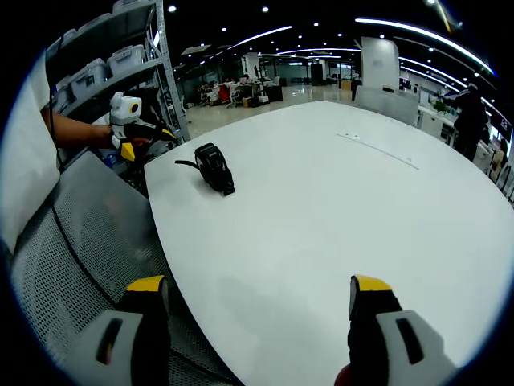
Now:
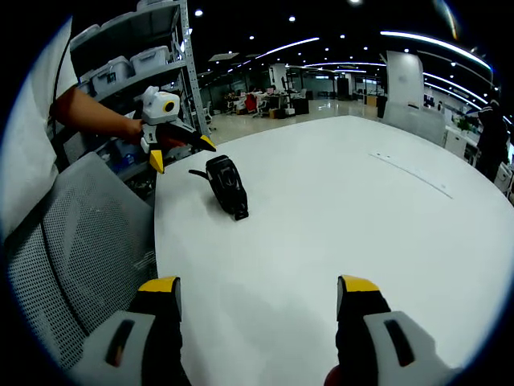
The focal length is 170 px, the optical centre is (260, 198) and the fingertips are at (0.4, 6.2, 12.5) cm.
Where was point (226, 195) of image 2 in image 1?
[215, 176]
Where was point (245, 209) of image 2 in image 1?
[232, 185]
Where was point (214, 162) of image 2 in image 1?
[202, 149]
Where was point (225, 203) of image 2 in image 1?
[214, 182]
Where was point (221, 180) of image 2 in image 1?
[210, 163]
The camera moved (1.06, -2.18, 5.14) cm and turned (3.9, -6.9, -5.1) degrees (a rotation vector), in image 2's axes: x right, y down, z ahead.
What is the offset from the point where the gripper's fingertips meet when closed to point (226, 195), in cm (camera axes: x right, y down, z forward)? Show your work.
In image 1: (215, 176)
Lens distortion: too large to triangulate
Depth by eye ≈ 27.5 cm
Right of the camera = (x − centre x) × depth ÷ focal length = (226 − 260) × 27.5 ÷ 170 = -5.5 cm
Down from the camera = (y − centre y) × depth ÷ focal length = (195 − 198) × 27.5 ÷ 170 = -0.5 cm
Offset = (right, down, depth) − fingertips = (-5.5, -0.5, 27.5) − (0.4, 6.2, 12.5) = (-5.9, -6.7, 15.0) cm
Is that point where the fingertips would close? no
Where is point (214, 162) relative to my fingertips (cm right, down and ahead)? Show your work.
In image 1: (202, 149)
Lens distortion: too large to triangulate
Depth by eye ≈ 27.6 cm
Right of the camera ≈ -7.7 cm
Down from the camera ≈ -6.2 cm
Offset = (right, down, depth) − fingertips = (-7.7, -6.2, 27.6) − (0.4, 6.2, 12.5) = (-8.1, -12.4, 15.1) cm
Is that point where the fingertips would close? no
